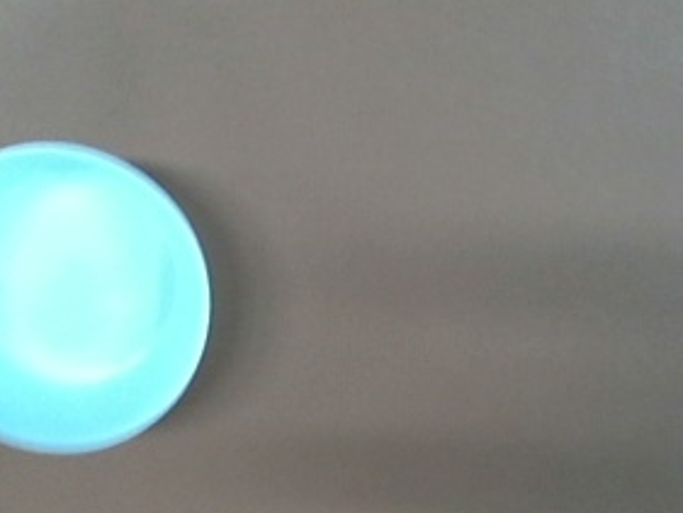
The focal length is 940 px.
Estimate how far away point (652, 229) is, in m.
0.387
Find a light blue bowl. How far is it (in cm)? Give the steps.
Location: (52, 271)
Opposite edges: (53, 144), (53, 451)
Span in the image = 451 − 144 = 307 px
Real span ≈ 12.0 cm
Distance = focal length × real span ÷ span in the image = 940 × 12.0 ÷ 307 = 36.7 cm
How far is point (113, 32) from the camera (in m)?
0.372
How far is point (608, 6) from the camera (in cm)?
36.3
